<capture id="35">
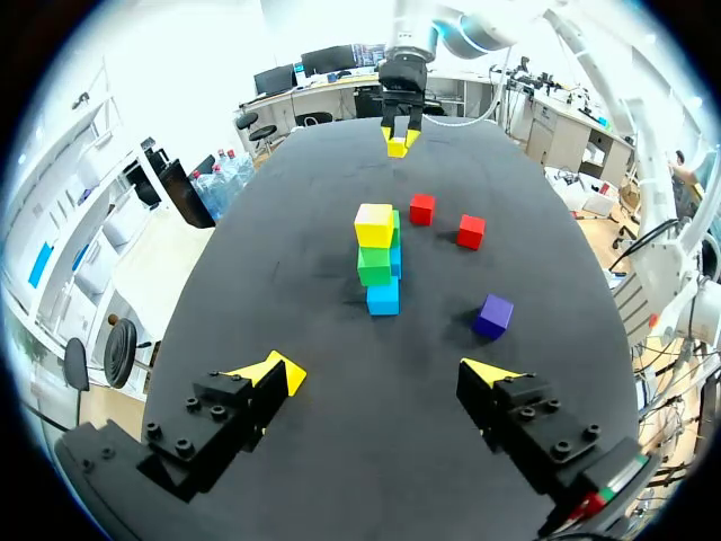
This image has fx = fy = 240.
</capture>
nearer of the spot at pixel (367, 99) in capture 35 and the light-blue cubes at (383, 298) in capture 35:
the light-blue cubes at (383, 298) in capture 35
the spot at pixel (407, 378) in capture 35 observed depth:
20.7 cm
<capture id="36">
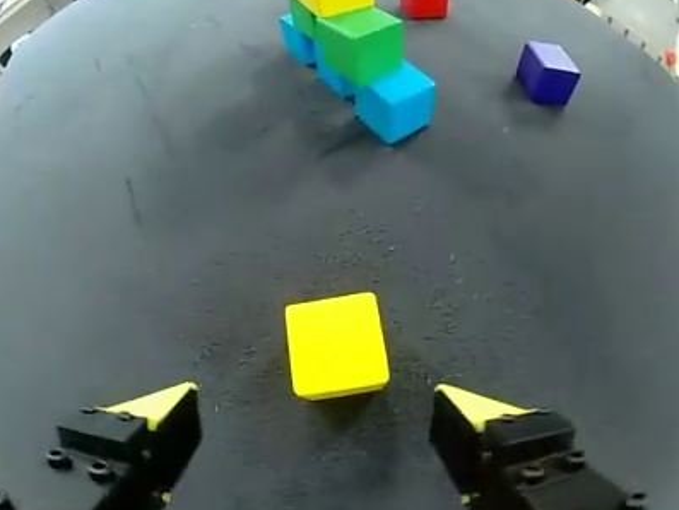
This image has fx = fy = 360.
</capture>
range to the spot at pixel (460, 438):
8.9 cm
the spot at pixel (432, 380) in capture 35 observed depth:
20.3 cm
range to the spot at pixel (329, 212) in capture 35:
36.5 cm
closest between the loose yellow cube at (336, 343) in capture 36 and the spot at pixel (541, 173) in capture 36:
the loose yellow cube at (336, 343) in capture 36
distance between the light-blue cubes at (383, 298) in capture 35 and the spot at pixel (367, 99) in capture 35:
251.6 cm
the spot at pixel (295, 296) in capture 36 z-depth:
15.2 cm
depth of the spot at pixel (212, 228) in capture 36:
16.9 cm
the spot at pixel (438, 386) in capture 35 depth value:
19.9 cm
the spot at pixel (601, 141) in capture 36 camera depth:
18.1 cm
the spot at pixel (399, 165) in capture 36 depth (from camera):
17.8 cm
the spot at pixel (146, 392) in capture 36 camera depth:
13.5 cm
